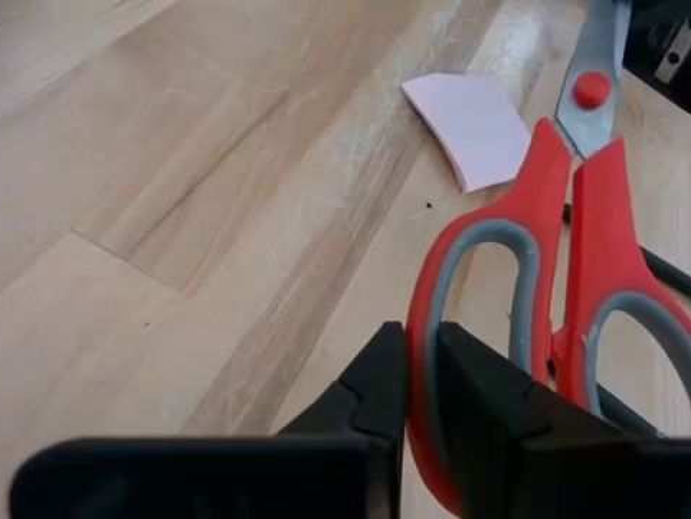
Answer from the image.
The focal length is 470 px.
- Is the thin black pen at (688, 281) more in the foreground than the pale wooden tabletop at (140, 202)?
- nope
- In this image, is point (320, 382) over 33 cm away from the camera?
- nope
